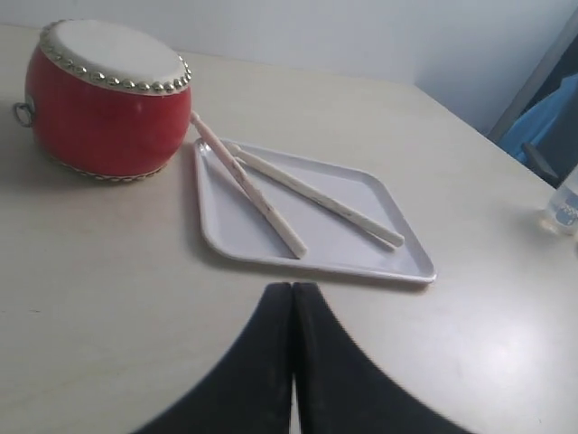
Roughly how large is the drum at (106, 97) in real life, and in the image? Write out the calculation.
Physical size ≈ 14.4 cm
Edges: (81, 172), (131, 29)
Apparent size = √((131 - 81)² + (172 - 29)²) = 151 px
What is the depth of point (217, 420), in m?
0.061
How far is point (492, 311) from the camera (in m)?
0.477
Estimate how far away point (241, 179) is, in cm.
46.6
